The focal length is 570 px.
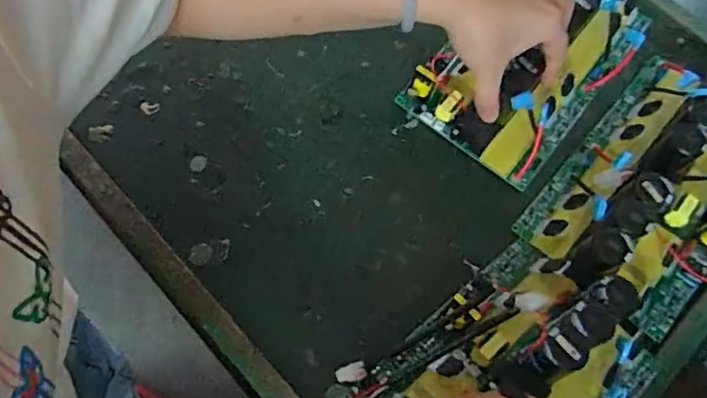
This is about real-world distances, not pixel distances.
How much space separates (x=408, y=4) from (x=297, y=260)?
0.708 feet

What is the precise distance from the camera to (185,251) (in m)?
0.457

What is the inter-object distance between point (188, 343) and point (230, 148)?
619mm

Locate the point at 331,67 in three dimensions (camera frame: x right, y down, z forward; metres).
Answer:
(-0.022, -0.125, 0.538)

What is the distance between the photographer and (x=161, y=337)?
99.8 cm

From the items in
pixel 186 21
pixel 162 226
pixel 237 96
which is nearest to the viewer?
pixel 186 21

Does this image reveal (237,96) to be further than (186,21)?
Yes

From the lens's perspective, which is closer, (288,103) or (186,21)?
(186,21)

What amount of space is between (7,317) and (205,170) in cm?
25.6

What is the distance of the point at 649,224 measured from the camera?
0.448 meters

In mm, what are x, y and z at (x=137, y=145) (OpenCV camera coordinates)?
(-190, -47, 489)

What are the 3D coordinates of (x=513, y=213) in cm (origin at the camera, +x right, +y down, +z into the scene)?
(13.5, 1.2, 50.2)

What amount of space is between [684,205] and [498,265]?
16.1 cm

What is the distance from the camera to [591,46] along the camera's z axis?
0.552 meters

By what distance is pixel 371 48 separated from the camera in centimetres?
54.6

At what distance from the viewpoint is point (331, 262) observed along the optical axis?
0.471 meters

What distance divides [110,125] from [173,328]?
1.979 feet

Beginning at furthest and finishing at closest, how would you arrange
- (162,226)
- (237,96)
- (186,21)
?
1. (237,96)
2. (162,226)
3. (186,21)

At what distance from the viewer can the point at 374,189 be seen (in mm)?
499

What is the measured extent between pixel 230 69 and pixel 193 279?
0.660 feet

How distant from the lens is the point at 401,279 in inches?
18.40

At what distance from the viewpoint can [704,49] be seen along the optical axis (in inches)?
22.61
